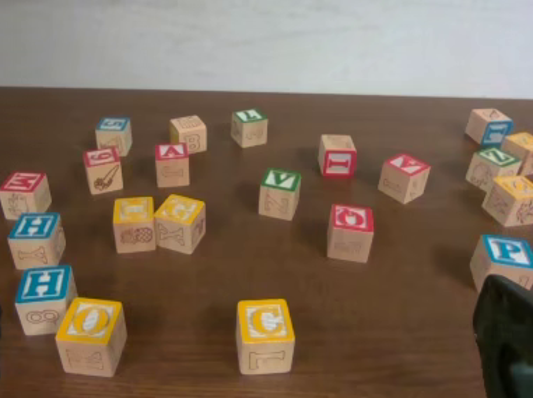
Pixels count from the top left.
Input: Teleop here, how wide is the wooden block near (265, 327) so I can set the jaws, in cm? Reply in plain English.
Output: About 3.2 cm across.
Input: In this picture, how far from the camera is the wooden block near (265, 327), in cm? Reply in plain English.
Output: Around 26.0 cm.
